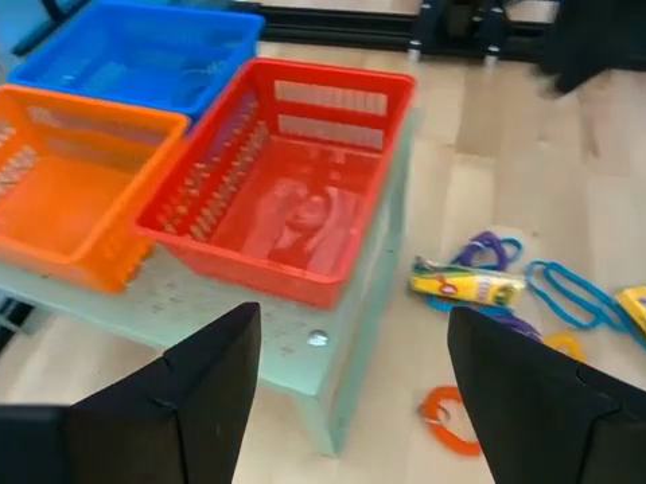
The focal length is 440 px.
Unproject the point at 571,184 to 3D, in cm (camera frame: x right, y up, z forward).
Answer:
(27.2, 6.3, 48.3)

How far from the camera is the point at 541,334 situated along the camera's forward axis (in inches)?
15.01

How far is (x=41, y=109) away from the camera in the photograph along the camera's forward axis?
29.3 centimetres

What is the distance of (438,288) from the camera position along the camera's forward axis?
391 millimetres

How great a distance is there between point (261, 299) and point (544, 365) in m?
0.187

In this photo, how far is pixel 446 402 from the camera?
35.1 cm

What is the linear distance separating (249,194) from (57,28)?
322.2 centimetres

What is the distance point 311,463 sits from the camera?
330mm

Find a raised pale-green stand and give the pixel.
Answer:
(347, 363)

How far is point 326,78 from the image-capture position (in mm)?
282

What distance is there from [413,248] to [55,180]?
0.320 metres

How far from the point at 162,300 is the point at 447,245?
294 mm

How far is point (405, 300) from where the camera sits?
1.342ft

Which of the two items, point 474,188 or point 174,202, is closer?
point 174,202

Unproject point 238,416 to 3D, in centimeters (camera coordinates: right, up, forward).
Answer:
(-1.7, -3.5, 8.6)

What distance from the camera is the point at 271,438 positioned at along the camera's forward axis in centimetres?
34.2

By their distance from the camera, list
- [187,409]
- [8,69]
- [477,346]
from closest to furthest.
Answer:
[187,409] → [477,346] → [8,69]

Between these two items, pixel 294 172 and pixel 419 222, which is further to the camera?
pixel 419 222
